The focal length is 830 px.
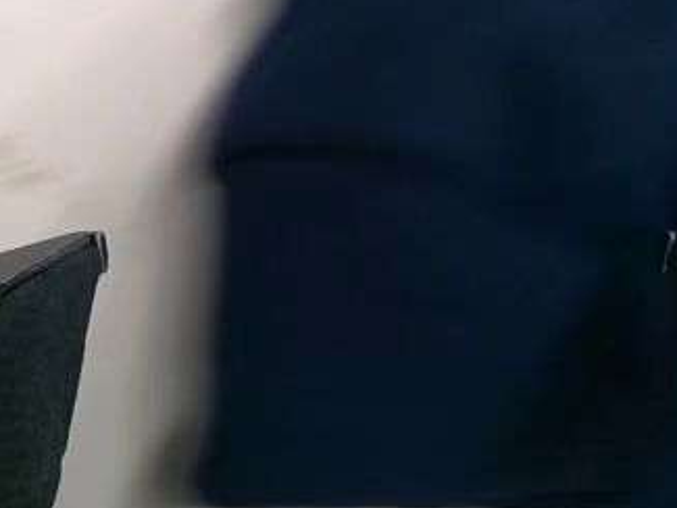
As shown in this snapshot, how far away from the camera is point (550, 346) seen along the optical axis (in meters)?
0.10

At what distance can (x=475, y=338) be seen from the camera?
102 mm

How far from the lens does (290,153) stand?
4.30 inches

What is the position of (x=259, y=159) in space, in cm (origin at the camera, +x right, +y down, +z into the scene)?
(-1.1, -1.3, 11.2)

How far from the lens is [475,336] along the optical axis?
0.336 feet

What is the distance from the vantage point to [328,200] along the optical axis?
0.11m

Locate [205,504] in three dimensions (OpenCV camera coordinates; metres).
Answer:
(-0.018, 0.033, 0.112)

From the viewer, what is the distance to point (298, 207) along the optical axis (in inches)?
4.28

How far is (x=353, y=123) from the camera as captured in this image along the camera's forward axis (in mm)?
108

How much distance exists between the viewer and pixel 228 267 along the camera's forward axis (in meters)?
0.11

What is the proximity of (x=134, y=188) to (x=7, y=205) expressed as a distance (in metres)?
0.02

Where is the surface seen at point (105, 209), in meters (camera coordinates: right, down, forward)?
(-0.039, -0.008, 0.137)

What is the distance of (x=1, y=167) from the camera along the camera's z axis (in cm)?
13.8

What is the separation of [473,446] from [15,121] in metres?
0.10
